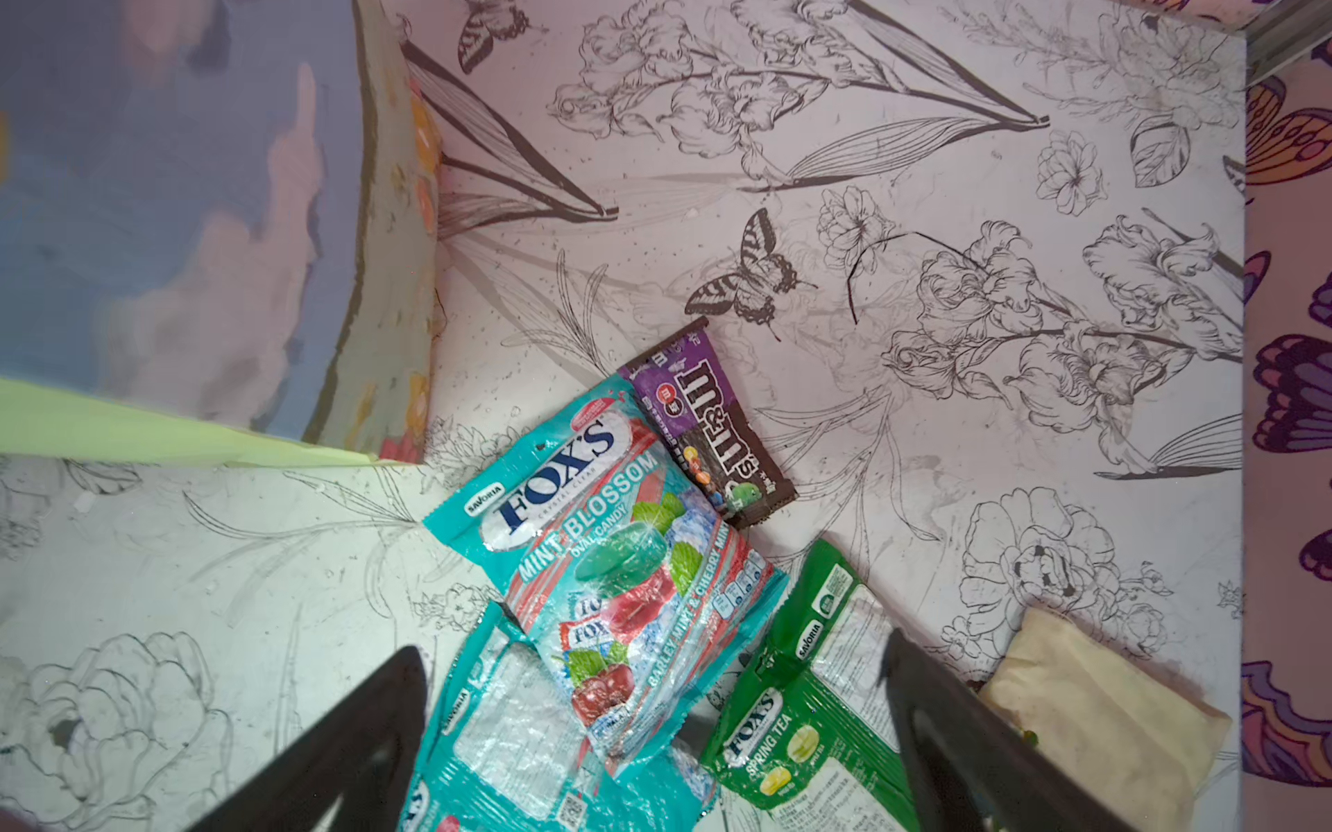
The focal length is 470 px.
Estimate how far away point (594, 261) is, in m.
0.316
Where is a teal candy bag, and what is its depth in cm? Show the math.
Position in the image: (640, 593)
Opposite edges: (513, 447), (709, 688)
Size in pixels = sqrt((709 - 513)**2 + (688 - 447)**2) = 311 px
Real size ~ 16.5 cm
Distance = focal length * real size / size in pixels = 470 * 16.5 / 311 = 24.9 cm
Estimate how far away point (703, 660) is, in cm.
25.2
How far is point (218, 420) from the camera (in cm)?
13.4
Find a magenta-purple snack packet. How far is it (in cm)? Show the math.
Position in the image: (677, 376)
Opposite edges: (661, 342), (769, 515)
Size in pixels = sqrt((769 - 661)**2 + (515 - 342)**2) = 204 px
Real size ~ 11.9 cm
Distance = focal length * real size / size in pixels = 470 * 11.9 / 204 = 27.4 cm
